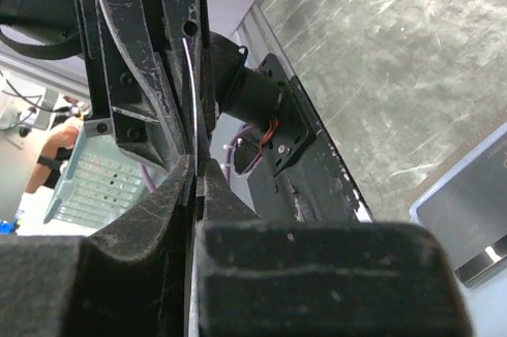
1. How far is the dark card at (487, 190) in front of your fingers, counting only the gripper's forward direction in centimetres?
3.2 cm
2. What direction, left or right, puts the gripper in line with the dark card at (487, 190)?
right
